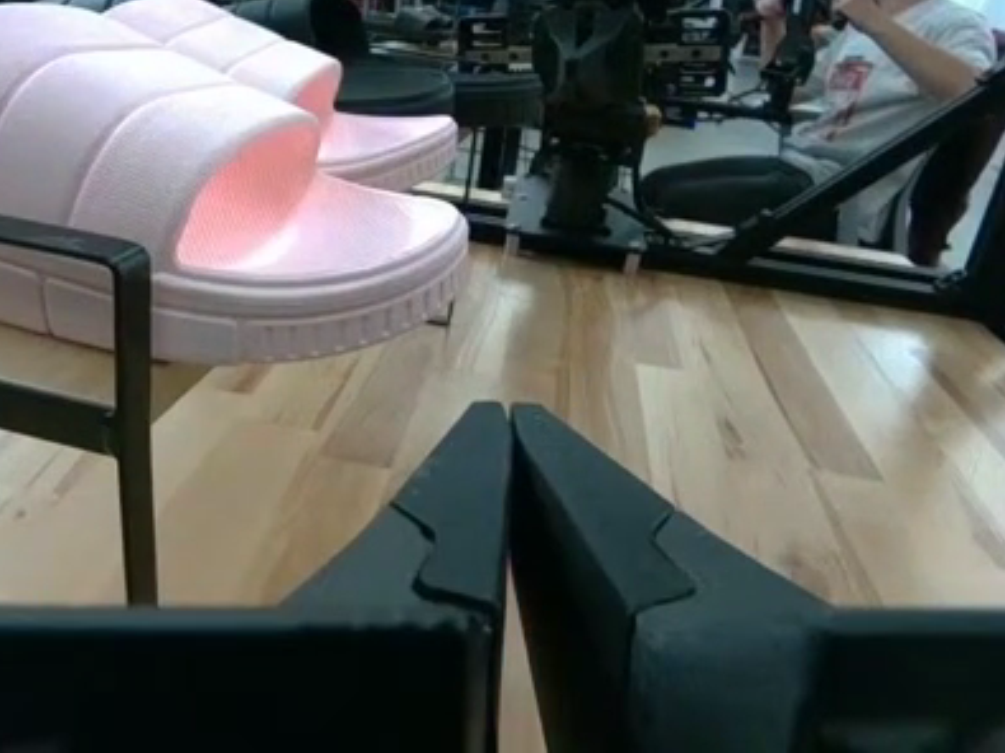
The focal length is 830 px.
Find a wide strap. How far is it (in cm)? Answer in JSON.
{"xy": [273, 64], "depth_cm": 28.8}
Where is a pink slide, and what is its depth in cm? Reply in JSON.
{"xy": [47, 120], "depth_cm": 17.4}
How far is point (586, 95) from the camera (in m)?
0.615
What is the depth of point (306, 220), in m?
0.212
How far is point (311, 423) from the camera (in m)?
0.442
